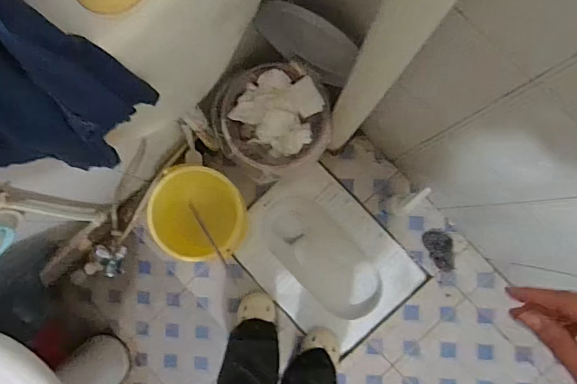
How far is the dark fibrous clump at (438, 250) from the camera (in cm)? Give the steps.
Endpoints: (430, 229), (451, 270)
Real size ≈ 13.4 cm
Apparent size = √((451 − 430)² + (270 − 229)²) = 46 px
Focal length ≈ 440 px
Depth = focal length × real size / apparent size = 440 × 13.4 / 46 = 128.2 cm
